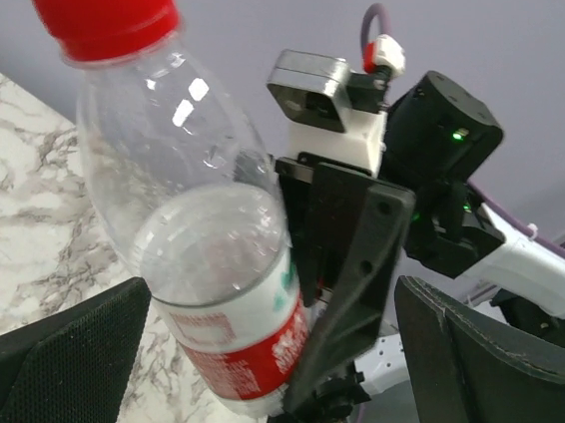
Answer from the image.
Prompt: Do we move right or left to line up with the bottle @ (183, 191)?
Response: Relative to the end effector, the bottle @ (183, 191) falls on the left.

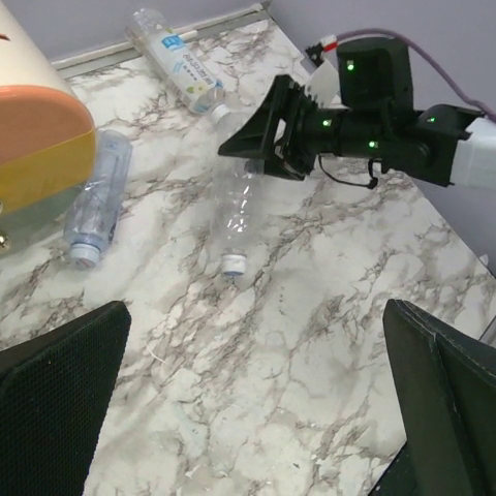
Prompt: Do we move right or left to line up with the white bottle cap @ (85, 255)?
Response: Relative to the end effector, the white bottle cap @ (85, 255) falls on the left.

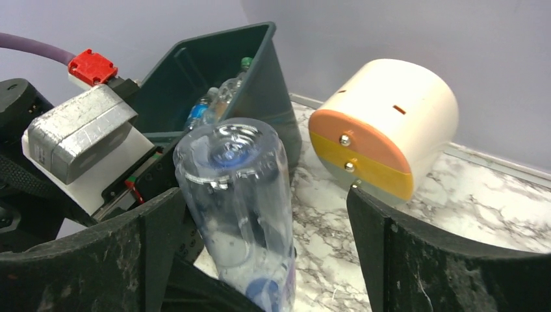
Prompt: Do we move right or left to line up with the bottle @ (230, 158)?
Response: Relative to the end effector, the bottle @ (230, 158) falls on the left.

